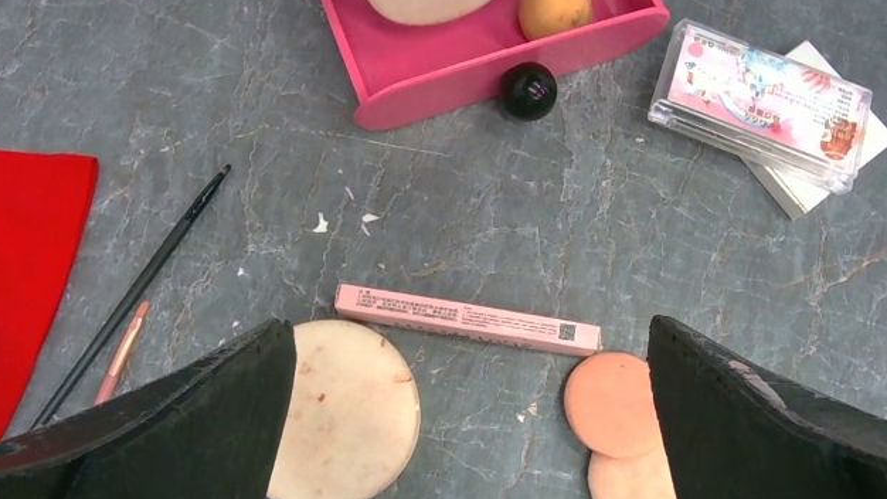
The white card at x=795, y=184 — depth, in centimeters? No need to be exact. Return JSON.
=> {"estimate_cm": 34}
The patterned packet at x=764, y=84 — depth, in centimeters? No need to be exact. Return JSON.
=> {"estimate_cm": 33}
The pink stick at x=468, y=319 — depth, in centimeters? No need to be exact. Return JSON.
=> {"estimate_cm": 29}
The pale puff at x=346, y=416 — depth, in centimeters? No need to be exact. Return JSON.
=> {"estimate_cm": 29}
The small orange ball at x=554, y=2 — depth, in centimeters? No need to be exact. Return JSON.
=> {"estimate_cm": 31}
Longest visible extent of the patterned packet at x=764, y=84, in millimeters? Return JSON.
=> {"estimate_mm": 117}
